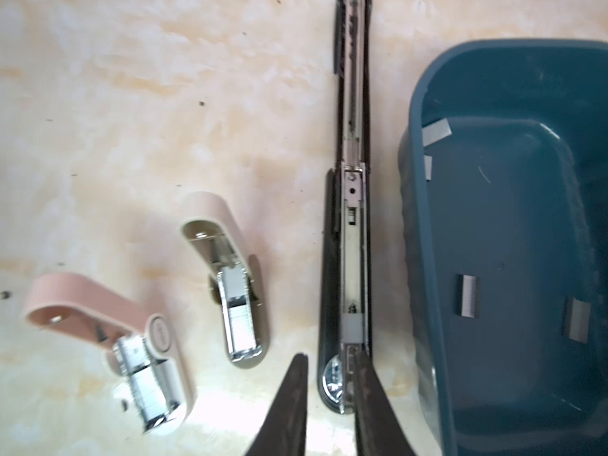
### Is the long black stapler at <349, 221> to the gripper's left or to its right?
right

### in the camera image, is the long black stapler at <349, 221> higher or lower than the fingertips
higher

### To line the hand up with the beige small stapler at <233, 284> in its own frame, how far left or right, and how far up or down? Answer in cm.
5.8 centimeters left, 2.5 centimeters down

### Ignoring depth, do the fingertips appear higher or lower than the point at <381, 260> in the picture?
lower

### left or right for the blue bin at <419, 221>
right

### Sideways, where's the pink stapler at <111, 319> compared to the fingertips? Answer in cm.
10.9 centimeters left

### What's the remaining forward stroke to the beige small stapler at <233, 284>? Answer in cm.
approximately 7.0 centimeters

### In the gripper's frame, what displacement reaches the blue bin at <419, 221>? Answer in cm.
4.6 centimeters right, 2.3 centimeters up, 5.7 centimeters forward

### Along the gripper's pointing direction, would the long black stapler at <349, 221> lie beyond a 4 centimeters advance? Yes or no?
yes

